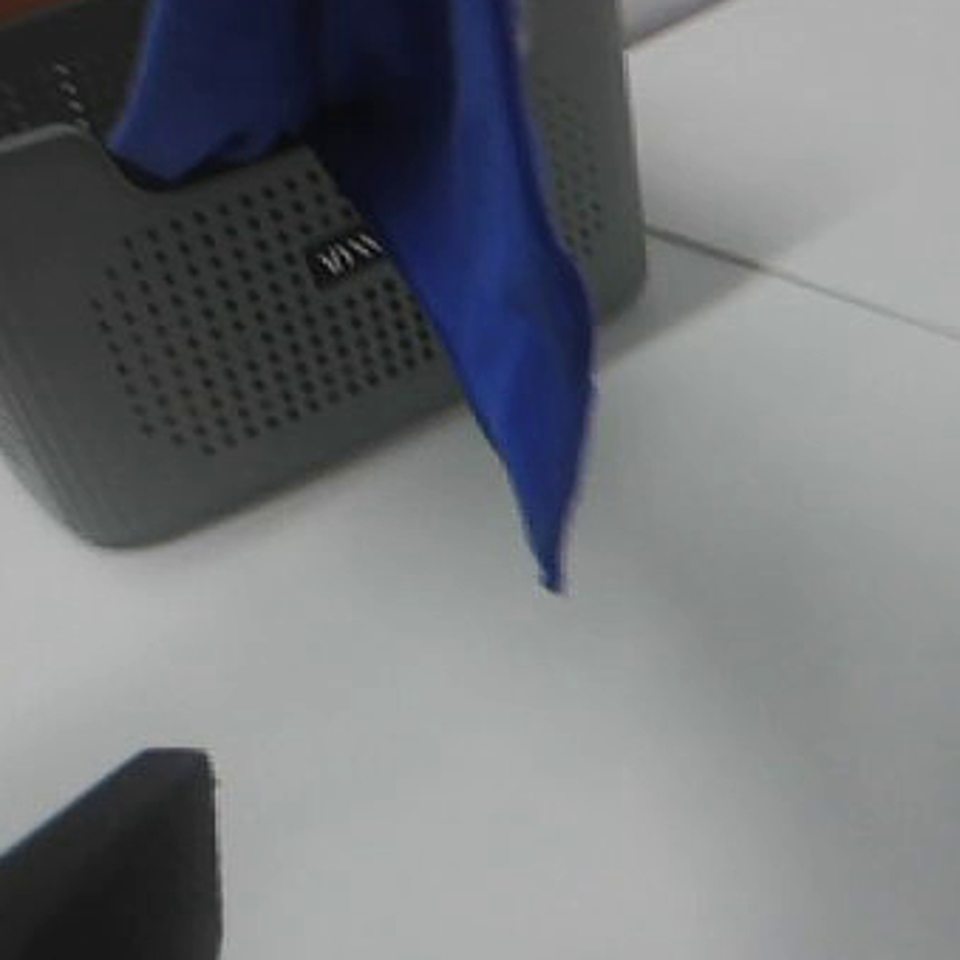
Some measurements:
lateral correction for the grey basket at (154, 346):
Left.
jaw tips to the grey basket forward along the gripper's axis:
37.6 centimetres.
